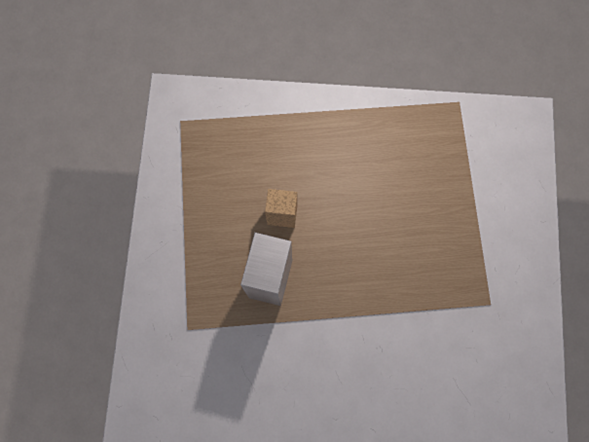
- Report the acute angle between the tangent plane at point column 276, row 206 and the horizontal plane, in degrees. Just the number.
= 0
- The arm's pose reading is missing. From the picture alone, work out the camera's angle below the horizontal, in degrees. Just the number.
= 77
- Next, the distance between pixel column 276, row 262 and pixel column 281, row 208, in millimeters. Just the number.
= 137
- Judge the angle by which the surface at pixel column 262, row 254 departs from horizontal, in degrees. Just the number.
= 0
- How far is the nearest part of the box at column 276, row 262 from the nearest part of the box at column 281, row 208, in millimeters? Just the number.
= 55
